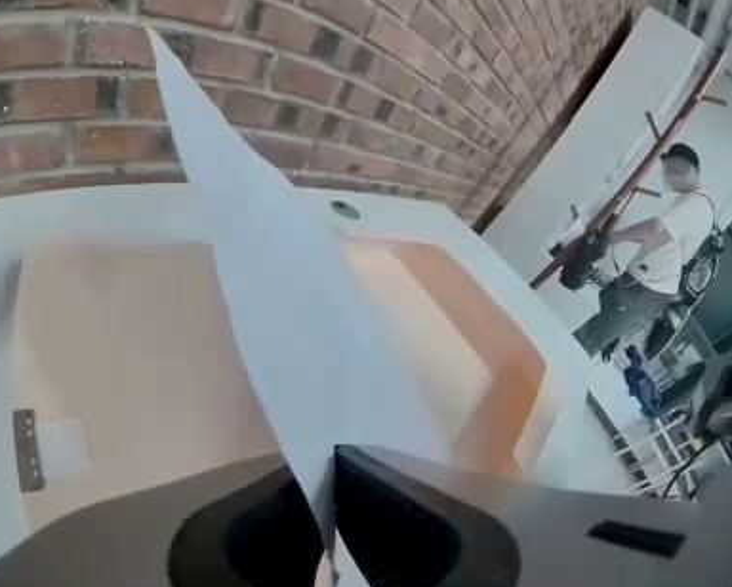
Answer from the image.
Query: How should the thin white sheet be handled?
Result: Grip it gently and move it slowly so that it doesn't crease or tear.
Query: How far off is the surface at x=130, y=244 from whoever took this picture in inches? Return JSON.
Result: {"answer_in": 9.2}
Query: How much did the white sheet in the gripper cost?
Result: I can't tell its price from the photo.
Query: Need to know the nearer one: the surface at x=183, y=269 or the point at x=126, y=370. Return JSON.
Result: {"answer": "point at x=126, y=370"}
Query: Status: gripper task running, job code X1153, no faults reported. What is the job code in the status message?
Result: X1153
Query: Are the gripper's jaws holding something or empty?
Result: Holding something
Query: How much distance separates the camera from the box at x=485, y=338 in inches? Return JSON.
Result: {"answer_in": 15.3}
